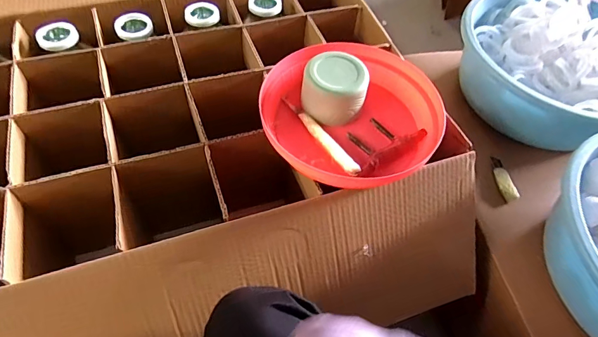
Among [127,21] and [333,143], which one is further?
[127,21]

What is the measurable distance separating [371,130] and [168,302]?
332 millimetres

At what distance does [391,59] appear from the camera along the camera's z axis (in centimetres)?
54.4

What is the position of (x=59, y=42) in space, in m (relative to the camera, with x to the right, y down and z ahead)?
(-0.382, -0.201, 0.604)

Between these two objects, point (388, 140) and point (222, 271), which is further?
point (388, 140)

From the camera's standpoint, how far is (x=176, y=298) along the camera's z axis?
434 mm

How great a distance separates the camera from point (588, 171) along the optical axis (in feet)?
1.882

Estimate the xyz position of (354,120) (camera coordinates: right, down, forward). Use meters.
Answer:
(0.077, -0.066, 0.526)

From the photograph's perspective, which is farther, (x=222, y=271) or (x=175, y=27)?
(x=175, y=27)

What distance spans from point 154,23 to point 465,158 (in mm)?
548

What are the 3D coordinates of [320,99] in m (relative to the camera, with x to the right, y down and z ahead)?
(0.027, -0.089, 0.489)

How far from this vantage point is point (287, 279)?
0.473m

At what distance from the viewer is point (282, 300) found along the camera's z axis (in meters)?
0.334

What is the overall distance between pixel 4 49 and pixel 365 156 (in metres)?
0.591

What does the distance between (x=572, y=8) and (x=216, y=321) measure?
866 millimetres

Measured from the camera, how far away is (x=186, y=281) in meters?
0.433

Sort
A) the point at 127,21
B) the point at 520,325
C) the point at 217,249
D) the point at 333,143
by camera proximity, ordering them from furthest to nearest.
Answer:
1. the point at 127,21
2. the point at 520,325
3. the point at 333,143
4. the point at 217,249

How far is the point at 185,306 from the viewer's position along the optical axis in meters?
0.438

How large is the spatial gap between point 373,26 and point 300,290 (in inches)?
18.64

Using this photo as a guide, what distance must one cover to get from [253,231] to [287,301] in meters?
0.124

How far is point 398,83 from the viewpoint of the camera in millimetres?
548

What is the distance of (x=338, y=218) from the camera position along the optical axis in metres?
0.470

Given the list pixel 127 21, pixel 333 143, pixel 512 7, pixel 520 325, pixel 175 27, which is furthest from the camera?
pixel 512 7
